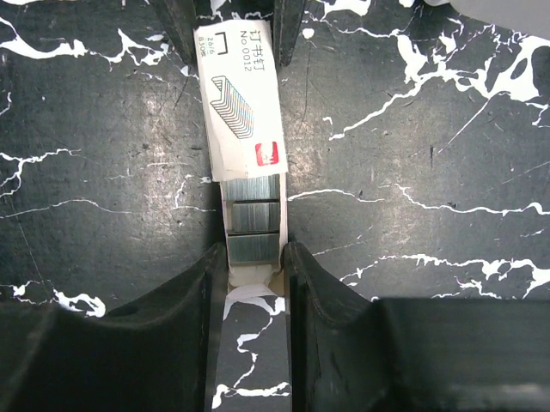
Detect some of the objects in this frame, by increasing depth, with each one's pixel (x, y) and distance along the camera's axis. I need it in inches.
1. silver staple strip: [267, 188]; 5.5 in
2. silver staple strip: [247, 217]; 5.7 in
3. silver staple strip: [265, 247]; 5.8 in

